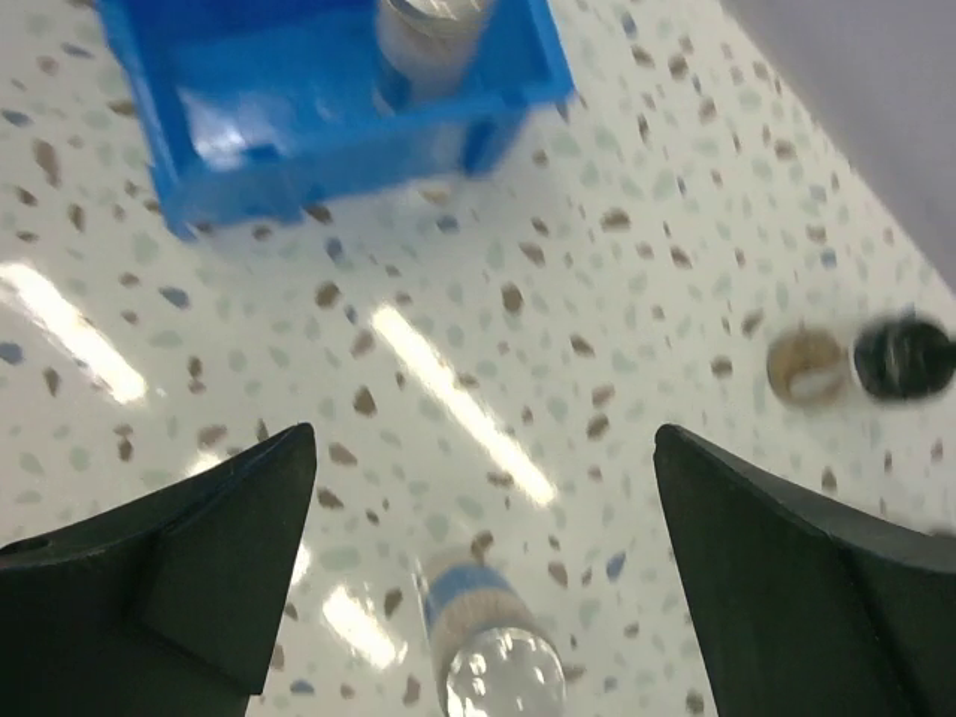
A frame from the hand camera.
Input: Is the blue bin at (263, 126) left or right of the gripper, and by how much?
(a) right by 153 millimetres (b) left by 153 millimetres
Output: b
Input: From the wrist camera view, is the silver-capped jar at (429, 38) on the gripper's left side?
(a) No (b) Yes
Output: b
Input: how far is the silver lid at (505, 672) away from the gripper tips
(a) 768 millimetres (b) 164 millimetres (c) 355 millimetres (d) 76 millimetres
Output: b
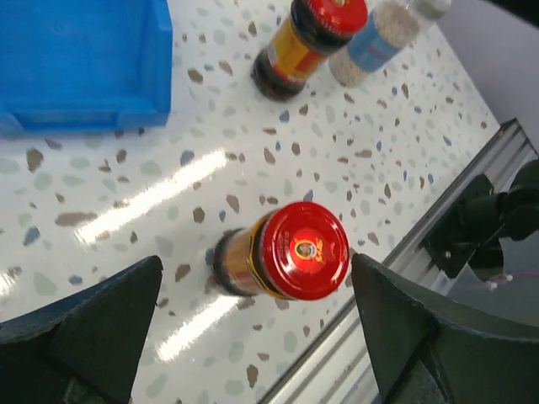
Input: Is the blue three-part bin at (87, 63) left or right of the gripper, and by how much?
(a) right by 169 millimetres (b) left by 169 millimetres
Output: b
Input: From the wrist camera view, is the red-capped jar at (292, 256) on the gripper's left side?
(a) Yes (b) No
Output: b
